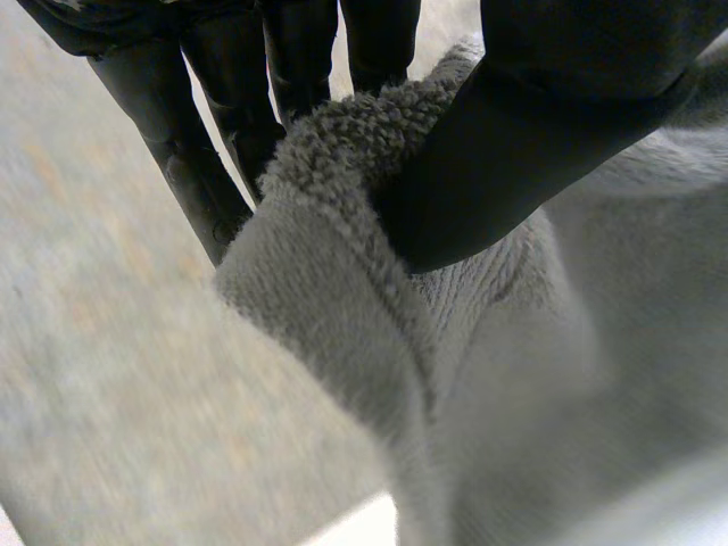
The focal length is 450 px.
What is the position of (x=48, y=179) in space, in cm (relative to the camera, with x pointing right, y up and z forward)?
(-40.4, 12.5, 56.5)

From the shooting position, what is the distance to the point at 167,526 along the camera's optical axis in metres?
0.571

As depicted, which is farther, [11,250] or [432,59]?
[432,59]

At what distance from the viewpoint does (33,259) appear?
557 millimetres

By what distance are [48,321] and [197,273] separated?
0.620ft

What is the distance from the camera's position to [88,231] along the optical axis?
57.1 centimetres

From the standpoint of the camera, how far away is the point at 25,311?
55.3 cm

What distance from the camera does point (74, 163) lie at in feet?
1.876

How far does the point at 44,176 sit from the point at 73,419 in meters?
0.310

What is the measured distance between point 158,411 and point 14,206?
31.6cm

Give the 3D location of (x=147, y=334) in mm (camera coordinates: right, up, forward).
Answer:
(-284, -76, 579)

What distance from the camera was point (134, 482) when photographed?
22.33 inches

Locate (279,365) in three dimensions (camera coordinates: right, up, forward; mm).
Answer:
(-117, -121, 609)

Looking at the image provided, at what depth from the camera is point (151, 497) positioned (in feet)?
1.870

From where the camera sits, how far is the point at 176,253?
23.30 inches

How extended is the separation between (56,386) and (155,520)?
0.212 meters

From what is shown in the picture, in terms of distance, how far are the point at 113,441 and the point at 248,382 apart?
0.181m

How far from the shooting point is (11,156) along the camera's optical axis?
558 mm
